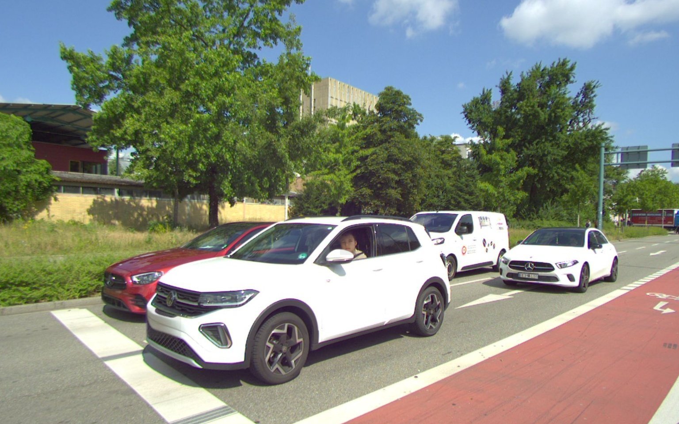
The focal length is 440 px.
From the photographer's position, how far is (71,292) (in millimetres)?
7732

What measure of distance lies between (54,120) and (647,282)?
49931 millimetres

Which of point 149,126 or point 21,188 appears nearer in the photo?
point 149,126

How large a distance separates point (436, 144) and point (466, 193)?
10.3 m

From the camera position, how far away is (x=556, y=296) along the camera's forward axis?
9.33m

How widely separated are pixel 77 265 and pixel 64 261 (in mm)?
327

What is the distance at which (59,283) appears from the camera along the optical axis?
7.76m

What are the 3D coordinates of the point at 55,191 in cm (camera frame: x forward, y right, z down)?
(2427, -1616, -111)

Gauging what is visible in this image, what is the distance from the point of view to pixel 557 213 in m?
49.2

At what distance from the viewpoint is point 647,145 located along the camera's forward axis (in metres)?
36.1

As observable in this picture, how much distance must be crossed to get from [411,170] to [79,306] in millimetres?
28449

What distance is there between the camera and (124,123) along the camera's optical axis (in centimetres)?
1696

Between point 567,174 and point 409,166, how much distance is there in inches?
950

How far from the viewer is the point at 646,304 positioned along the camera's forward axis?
322 inches

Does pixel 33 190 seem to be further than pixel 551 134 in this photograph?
No

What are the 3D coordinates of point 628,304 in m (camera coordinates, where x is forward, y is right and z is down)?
(8.31, 5.33, 1.64)

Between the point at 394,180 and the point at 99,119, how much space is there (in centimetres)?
2156

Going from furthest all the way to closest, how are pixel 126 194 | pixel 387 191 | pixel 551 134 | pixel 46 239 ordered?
pixel 551 134 → pixel 387 191 → pixel 126 194 → pixel 46 239

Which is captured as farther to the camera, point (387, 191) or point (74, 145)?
point (74, 145)

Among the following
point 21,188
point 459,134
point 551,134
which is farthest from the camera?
point 459,134

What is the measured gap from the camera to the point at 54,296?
7.43m

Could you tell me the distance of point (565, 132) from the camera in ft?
151

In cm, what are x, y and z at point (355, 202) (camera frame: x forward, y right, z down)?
(4031, 145, -81)
